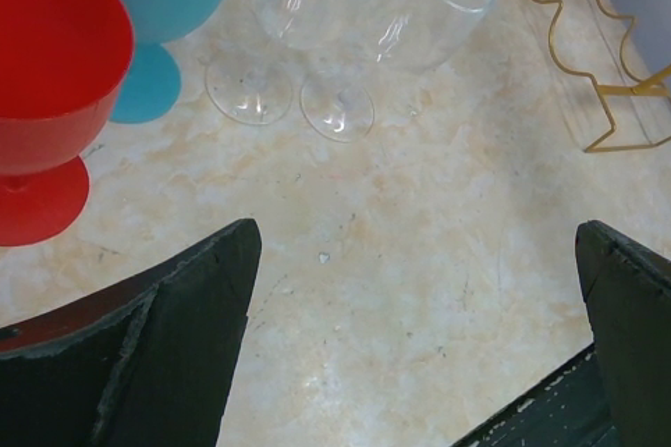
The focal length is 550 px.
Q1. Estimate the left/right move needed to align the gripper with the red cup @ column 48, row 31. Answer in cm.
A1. About 16.7 cm to the left, I think.

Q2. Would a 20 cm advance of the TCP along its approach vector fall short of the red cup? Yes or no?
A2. no

